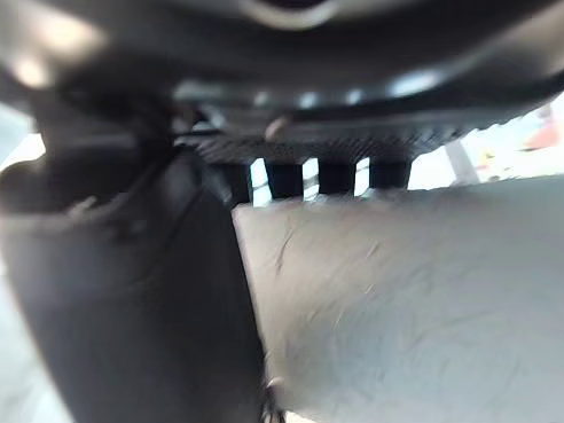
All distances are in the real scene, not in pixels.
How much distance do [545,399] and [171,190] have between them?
2.99 inches

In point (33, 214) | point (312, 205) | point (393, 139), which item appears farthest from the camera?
point (312, 205)

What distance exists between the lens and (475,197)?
0.072 metres

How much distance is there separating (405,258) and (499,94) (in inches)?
1.45

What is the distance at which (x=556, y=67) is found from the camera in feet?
0.168

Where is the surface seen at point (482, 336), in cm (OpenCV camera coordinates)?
(4.0, 2.5, 6.5)

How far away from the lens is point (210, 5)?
4.7 centimetres

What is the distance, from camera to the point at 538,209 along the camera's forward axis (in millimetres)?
65

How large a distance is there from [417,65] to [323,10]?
1.6 centimetres

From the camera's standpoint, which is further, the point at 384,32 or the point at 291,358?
the point at 291,358

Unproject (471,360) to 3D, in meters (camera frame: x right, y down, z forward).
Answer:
(0.038, 0.030, 0.065)

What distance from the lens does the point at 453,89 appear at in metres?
0.053

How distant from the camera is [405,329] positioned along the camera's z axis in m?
0.071

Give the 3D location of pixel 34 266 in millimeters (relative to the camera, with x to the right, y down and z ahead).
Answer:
(-32, 7, 47)

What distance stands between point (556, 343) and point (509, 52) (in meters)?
0.052

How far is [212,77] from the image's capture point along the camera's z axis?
2.01 inches

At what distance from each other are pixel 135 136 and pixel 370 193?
5.8 cm

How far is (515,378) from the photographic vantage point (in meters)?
0.062

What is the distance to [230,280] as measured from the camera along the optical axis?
6.3cm

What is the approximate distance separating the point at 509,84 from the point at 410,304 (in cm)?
4.5

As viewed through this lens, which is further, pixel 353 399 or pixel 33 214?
pixel 353 399

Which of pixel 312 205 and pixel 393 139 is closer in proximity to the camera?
pixel 393 139

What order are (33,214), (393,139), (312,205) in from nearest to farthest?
1. (33,214)
2. (393,139)
3. (312,205)
